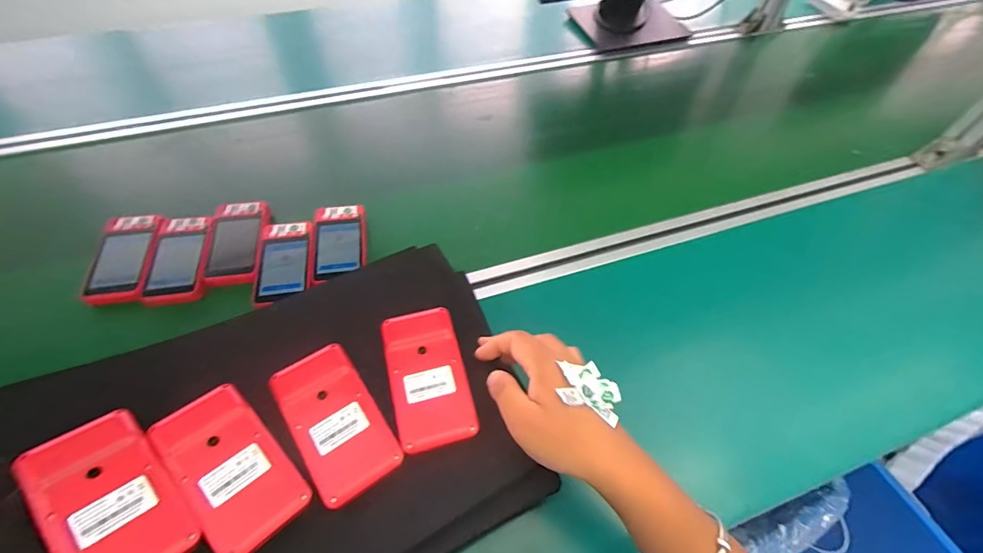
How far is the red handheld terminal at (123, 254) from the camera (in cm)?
52.6
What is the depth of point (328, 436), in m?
0.337
